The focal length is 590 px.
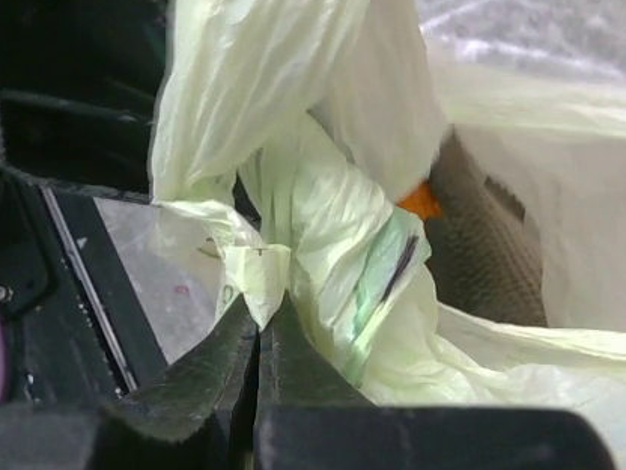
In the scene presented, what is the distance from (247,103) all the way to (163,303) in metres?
0.286

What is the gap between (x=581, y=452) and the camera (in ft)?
0.109

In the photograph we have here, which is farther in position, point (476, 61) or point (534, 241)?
point (476, 61)

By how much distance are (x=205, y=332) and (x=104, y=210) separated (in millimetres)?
122

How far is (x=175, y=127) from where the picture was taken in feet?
0.372

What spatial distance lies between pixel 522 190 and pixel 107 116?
0.816ft

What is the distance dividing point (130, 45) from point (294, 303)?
6.3 centimetres

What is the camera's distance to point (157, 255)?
1.264 feet

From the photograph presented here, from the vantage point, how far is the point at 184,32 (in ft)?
0.344

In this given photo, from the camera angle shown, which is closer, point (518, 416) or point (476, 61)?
point (518, 416)

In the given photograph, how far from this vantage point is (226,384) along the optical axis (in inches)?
3.36

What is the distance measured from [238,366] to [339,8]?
0.232ft

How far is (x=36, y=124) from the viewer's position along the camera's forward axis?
12.1 centimetres

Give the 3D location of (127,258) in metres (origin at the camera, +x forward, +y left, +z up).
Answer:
(0.397, 0.127, -0.016)

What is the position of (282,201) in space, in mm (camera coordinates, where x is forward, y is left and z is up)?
(136, 7, 8)

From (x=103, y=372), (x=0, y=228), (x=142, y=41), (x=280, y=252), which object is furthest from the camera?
(x=0, y=228)

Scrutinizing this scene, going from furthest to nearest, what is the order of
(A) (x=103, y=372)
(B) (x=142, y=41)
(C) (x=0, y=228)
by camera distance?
(C) (x=0, y=228), (A) (x=103, y=372), (B) (x=142, y=41)

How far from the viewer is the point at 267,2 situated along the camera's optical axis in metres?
0.110

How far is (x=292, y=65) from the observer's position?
0.119 metres

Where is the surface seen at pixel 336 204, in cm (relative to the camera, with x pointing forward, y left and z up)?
(13.9, -0.5, 0.7)

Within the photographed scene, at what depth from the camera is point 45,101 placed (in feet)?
0.382

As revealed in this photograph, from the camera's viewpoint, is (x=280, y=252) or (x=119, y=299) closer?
(x=280, y=252)
